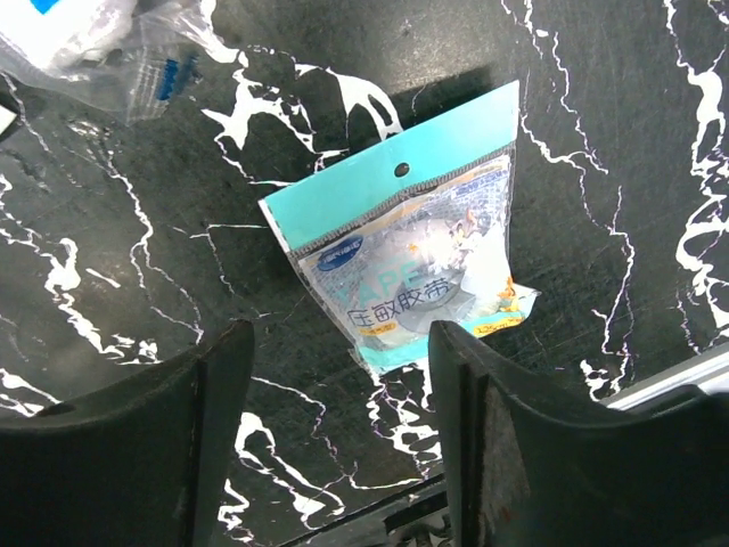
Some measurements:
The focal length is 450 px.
Q: Can you tell how far the packet at pixel (393, 234) is from the camera, in mm? Roughly is fine. Answer in a sentence.
A: The camera is 143mm from the packet at pixel (393, 234).
Q: How much do the fingers need to go left or right to get in line with the packet at pixel (393, 234), in mm? Roughly is fine. Tell me briefly.
A: Something like 17mm right.
